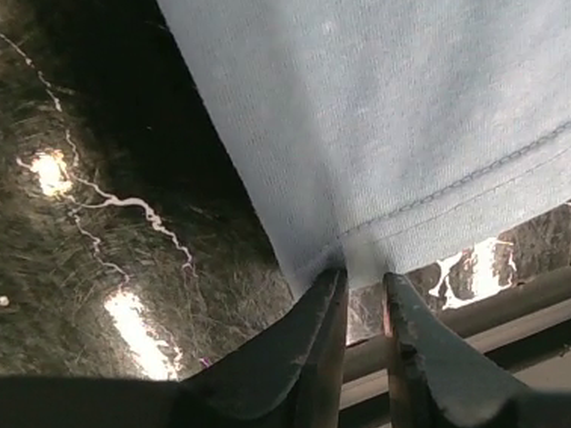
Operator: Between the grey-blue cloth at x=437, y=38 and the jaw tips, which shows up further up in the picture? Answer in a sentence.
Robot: In the picture, the grey-blue cloth at x=437, y=38 appears further up.
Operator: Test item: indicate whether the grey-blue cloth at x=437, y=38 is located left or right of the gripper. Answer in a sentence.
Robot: Relative to the end effector, the grey-blue cloth at x=437, y=38 falls on the right.
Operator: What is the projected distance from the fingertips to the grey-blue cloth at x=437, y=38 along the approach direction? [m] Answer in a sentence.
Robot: Along the tool axis, the grey-blue cloth at x=437, y=38 sits beyond the tool tip by 0.020 m.
